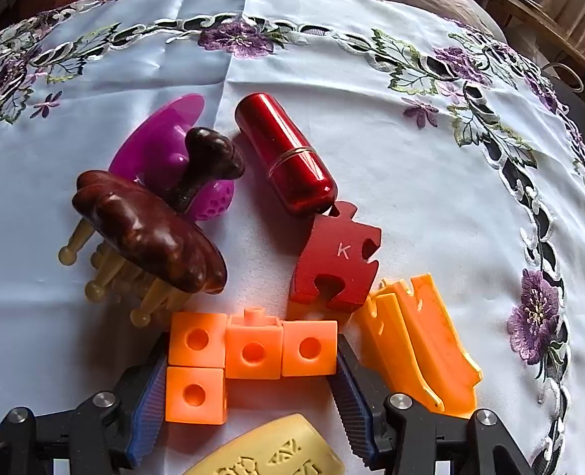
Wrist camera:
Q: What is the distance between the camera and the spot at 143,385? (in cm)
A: Approx. 7.6 cm
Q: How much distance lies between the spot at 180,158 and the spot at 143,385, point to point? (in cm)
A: Approx. 7.9 cm
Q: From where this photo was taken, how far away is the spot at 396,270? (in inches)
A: Approx. 5.6 in
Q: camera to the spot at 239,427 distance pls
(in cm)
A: Approx. 10.3 cm
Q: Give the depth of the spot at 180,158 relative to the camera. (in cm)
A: Approx. 10.6 cm
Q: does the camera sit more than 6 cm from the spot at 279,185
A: Yes
